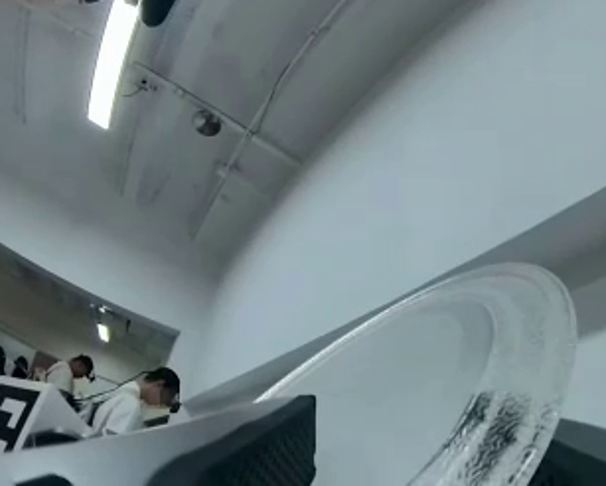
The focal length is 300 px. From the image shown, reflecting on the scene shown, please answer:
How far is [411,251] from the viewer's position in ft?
2.152

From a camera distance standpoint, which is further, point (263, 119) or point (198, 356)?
point (198, 356)

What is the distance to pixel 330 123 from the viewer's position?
208.6 cm

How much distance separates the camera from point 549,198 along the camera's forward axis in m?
0.380

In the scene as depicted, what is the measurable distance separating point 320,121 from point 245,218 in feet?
4.108

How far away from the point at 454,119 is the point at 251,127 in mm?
1709

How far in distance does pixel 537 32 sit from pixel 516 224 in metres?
0.689

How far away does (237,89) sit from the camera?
217.8 centimetres

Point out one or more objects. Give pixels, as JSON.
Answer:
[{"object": "plate", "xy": [445, 400]}]

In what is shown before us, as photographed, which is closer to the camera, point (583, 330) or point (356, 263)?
point (583, 330)

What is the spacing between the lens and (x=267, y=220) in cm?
241.0

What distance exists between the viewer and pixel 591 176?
32.2 centimetres

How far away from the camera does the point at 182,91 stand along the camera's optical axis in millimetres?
2256

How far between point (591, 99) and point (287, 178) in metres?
2.253

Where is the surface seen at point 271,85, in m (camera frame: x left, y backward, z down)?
(0.267, -2.095, -1.118)

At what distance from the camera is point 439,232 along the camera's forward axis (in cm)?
59.9

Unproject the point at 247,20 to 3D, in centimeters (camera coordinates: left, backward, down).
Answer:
(43.9, -180.4, -144.6)

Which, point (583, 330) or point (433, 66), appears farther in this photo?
point (433, 66)
